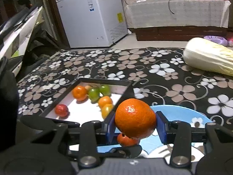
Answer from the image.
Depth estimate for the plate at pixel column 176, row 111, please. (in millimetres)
276 millimetres

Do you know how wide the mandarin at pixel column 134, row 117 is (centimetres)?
3.2 centimetres

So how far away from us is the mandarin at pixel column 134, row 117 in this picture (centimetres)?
12.0 centimetres

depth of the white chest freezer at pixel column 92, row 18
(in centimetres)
188.8 centimetres

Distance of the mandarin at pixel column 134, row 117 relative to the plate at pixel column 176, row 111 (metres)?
0.177 metres

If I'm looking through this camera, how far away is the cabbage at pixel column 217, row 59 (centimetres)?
36.1 centimetres

